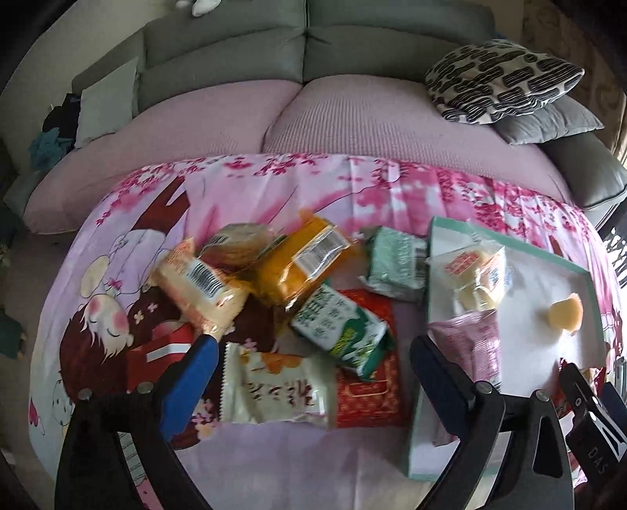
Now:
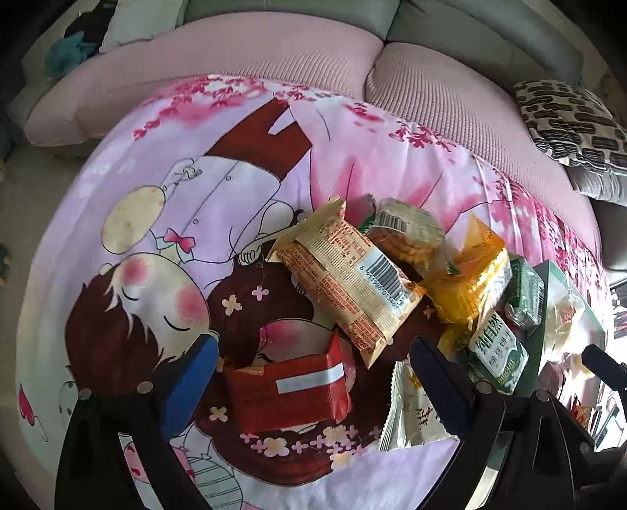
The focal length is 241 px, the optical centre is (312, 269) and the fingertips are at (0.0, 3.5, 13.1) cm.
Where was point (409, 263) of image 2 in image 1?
[238, 266]
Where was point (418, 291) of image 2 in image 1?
[233, 283]
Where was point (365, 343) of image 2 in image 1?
[198, 327]
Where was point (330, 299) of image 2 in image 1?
[174, 300]
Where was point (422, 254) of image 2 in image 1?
[242, 256]
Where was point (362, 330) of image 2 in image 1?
[192, 317]
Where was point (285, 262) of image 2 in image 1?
[157, 284]
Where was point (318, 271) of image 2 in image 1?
[166, 284]
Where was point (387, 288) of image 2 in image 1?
[203, 284]
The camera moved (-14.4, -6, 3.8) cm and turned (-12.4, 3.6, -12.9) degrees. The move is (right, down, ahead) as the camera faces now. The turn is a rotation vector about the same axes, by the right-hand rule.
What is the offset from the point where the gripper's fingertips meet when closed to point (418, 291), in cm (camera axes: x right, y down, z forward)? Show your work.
Match in image 1: (233, 283)
Lens distortion: small
Without the rotation = (233, 283) rotated by (12.4, -3.6, 12.9) degrees = (219, 210)
Shift in x = 219 - 418 = -199 px
Pixels from centre = 219 - 312 = -93 px
Depth = (focal length * move right - pixels from centre * move ahead) / shift = (241 * (-14.4) - (-93) * 3.8) / (-199) = (-3470.4 - (-353.4)) / (-199) = -3117 / (-199) = 15.7 cm
Right of the camera ≈ 7.4 cm
Down from the camera ≈ 1.5 cm
From the fingertips = (right, down, depth) - fingertips = (7.4, 1.5, 15.7) - (0.0, 3.5, 13.1) = (7.4, -2.0, 2.6) cm
Between the fingers? no
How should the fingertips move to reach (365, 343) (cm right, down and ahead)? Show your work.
Match in image 1: (198, 327)
Lens distortion: too large to triangulate
Depth by eye ≈ 14.1 cm
Right of the camera ≈ 3.2 cm
Down from the camera ≈ 4.5 cm
From the fingertips = (right, down, depth) - fingertips = (3.2, 4.5, 14.1) - (0.0, 3.5, 13.1) = (3.2, 1.0, 1.0) cm
Between the fingers? maybe
